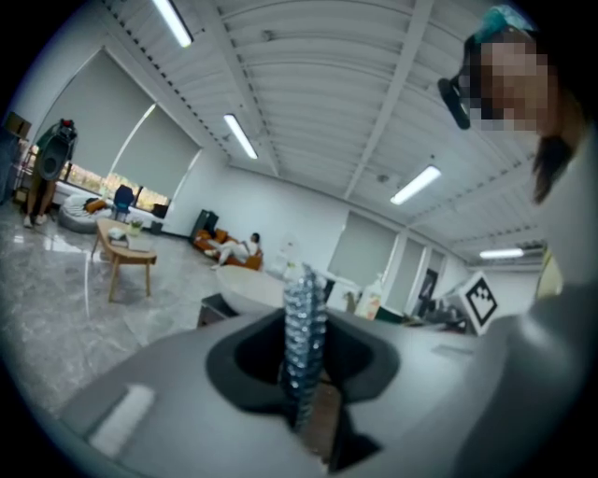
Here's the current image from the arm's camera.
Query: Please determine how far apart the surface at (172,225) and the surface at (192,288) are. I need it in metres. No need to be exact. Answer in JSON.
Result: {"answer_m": 2.7}
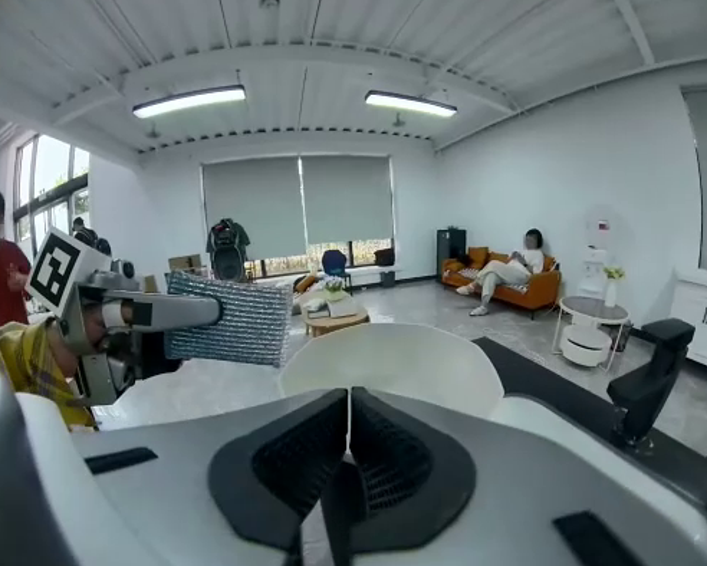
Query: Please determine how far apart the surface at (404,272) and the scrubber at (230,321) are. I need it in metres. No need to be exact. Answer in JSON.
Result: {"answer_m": 4.3}
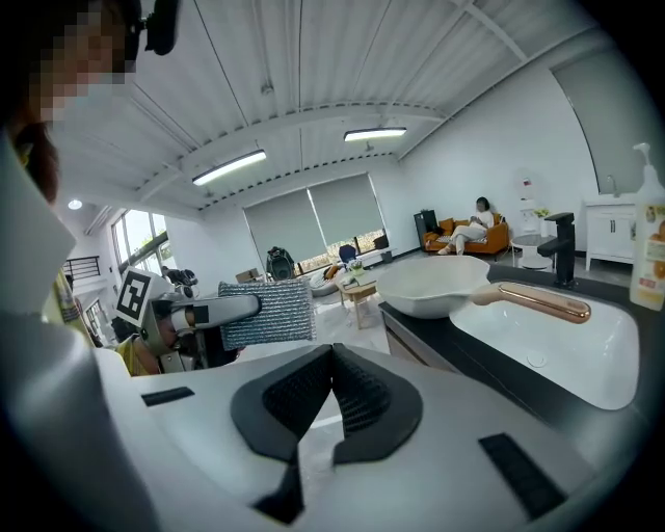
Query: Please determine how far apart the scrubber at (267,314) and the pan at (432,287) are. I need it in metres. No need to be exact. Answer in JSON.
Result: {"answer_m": 0.5}
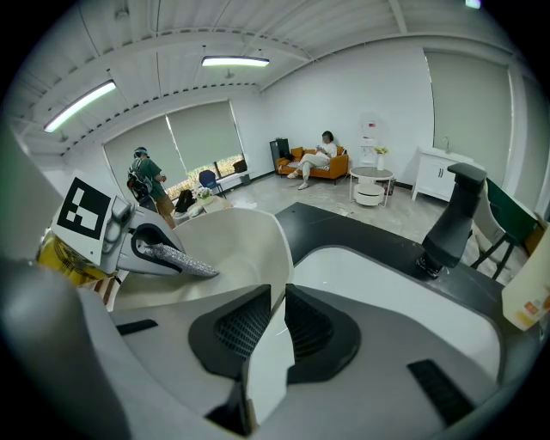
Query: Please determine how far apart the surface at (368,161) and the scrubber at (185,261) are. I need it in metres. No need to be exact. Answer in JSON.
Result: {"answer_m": 2.7}
